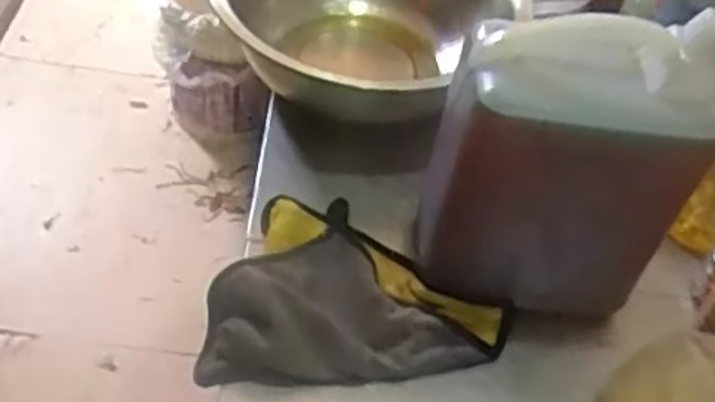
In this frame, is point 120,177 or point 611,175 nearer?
point 611,175

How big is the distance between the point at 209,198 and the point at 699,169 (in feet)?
4.315

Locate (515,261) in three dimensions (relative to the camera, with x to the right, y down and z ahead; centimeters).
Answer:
(13.4, 5.2, 74.8)

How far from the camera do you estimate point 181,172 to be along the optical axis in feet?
6.135

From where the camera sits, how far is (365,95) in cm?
82.2

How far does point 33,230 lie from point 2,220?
6.7 cm

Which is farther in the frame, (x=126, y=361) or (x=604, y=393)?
(x=126, y=361)

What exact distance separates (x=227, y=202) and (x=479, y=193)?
1.159m

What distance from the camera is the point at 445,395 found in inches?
28.33

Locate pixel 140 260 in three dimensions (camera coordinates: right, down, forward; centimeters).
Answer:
(-44.2, 12.1, 172.8)

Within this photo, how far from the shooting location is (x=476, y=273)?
30.15 inches

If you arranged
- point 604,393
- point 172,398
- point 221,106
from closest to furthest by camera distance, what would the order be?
point 604,393 → point 172,398 → point 221,106

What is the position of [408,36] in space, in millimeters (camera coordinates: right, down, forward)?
(61, -198, 1032)

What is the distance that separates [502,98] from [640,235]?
0.177m

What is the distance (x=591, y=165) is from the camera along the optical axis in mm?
662

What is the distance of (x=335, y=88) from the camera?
2.692 ft

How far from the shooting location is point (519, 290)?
2.516 ft

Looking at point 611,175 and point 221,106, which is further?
point 221,106

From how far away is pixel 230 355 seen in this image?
0.685m

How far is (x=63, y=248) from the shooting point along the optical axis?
5.551 ft

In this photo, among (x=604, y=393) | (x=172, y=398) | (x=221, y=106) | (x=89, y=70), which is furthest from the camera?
(x=89, y=70)

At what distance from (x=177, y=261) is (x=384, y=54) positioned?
85.9 centimetres

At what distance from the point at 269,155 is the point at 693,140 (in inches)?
17.87
